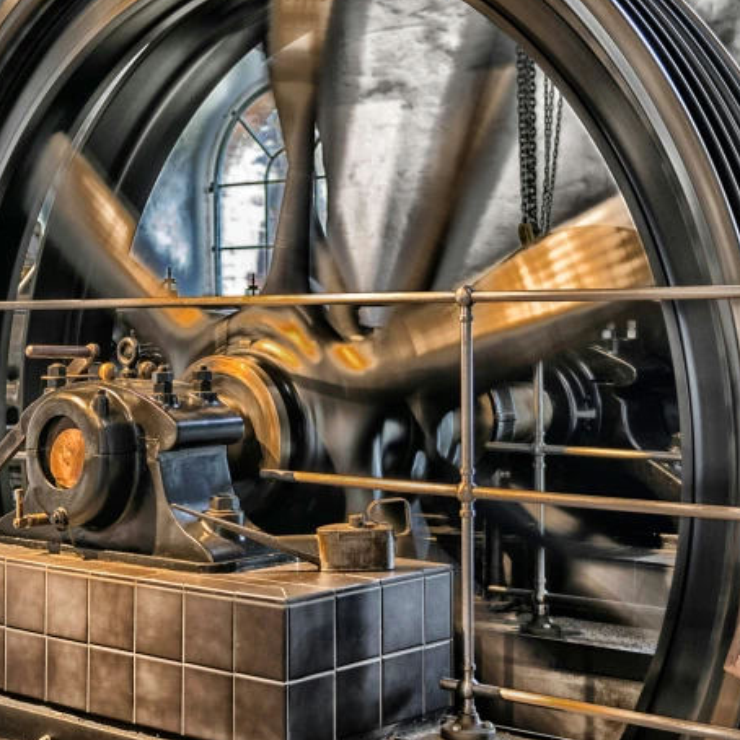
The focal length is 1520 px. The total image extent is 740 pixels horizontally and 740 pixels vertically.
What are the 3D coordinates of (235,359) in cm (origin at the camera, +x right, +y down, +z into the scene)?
(-31, -2, 346)

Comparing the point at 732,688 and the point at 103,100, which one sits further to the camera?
the point at 103,100

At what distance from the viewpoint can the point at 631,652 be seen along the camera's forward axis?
334 cm

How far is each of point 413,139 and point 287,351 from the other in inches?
130

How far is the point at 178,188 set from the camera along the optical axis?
26.1 ft

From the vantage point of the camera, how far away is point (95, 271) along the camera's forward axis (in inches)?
154

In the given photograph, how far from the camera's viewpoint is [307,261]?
3667mm

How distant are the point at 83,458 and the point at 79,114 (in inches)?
58.9

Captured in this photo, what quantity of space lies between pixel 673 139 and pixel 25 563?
1310 mm

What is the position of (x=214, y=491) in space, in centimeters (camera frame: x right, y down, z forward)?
(-28, 22, 269)

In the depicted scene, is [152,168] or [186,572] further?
[152,168]

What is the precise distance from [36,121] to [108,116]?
311 millimetres

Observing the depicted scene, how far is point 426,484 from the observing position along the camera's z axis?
99.8 inches

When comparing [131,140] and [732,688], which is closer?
[732,688]

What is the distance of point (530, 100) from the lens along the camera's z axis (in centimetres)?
386

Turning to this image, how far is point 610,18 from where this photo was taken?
8.47 feet

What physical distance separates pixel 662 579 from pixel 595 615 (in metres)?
0.23

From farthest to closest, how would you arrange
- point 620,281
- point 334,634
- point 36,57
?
1. point 36,57
2. point 620,281
3. point 334,634

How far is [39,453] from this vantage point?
107 inches

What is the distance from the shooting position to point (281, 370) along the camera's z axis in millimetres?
3421

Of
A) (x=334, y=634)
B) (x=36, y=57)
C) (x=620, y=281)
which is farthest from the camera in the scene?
(x=36, y=57)

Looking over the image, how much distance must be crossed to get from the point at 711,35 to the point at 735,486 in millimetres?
879

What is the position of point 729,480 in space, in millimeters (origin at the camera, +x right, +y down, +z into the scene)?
(575, 176, 2445)
